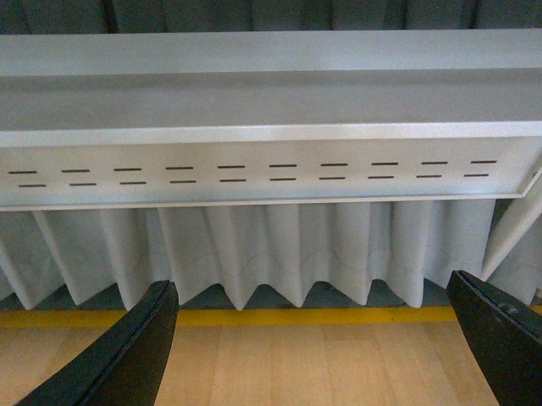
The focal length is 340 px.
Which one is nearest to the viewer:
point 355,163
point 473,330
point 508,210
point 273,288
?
point 473,330

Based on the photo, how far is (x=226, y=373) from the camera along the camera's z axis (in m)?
0.690

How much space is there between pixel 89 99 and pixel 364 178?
47.1 centimetres

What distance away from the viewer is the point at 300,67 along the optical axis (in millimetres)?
479

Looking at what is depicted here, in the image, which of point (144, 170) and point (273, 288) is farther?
point (273, 288)

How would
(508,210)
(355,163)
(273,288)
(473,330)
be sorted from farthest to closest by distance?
(273,288)
(508,210)
(355,163)
(473,330)

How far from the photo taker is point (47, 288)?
2.574 feet

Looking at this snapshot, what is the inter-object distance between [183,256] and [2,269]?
39.8 centimetres

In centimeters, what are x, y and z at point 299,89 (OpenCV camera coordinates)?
(4.0, -16.9, 48.2)

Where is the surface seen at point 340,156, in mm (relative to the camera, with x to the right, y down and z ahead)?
(117, -87, 574)

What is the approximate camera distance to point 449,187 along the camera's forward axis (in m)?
0.646

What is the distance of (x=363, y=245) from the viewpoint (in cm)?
66.5

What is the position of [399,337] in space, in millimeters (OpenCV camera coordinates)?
(287, 294, 753)

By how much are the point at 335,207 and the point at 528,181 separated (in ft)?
1.204

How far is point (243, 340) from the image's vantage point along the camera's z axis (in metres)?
0.750

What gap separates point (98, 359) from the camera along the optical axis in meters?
0.067

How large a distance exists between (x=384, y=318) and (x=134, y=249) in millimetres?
589

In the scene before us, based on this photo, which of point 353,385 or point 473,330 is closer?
point 473,330

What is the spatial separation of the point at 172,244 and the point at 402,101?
50.1cm

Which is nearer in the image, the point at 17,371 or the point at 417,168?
the point at 417,168

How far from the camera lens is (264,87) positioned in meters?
0.475

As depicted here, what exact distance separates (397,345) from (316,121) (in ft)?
1.773

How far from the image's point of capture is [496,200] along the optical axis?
69.6 cm
